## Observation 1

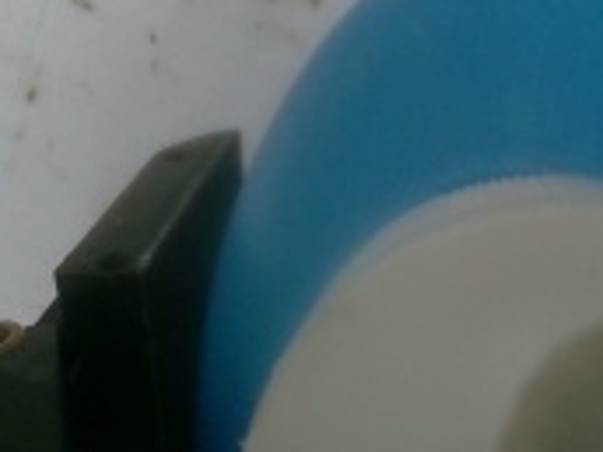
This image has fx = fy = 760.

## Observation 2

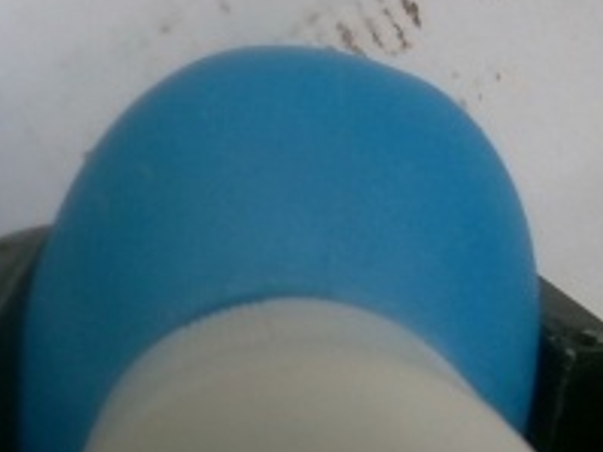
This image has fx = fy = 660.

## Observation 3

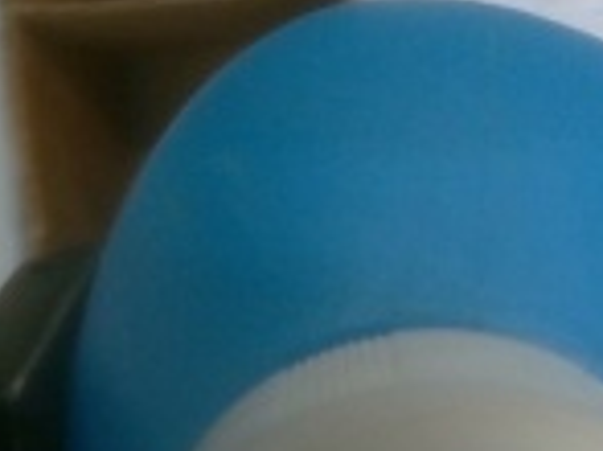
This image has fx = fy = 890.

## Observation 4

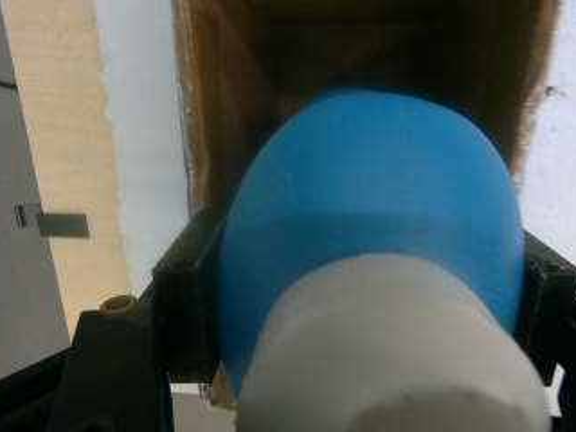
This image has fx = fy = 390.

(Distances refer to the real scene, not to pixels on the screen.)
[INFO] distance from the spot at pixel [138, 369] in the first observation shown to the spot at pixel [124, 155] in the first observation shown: 16.6cm
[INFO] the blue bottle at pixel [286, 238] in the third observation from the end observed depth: 7.4cm
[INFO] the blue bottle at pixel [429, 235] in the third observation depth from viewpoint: 7.4cm
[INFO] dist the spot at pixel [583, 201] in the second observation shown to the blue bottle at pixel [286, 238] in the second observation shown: 34.3cm
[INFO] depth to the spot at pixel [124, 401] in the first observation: 7.8cm
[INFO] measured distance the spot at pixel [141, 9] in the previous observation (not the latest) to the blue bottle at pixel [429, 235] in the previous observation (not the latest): 19.5cm
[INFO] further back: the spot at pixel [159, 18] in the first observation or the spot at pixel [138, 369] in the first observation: The spot at pixel [159, 18] in the first observation
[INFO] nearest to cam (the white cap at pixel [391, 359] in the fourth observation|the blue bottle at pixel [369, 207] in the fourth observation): The white cap
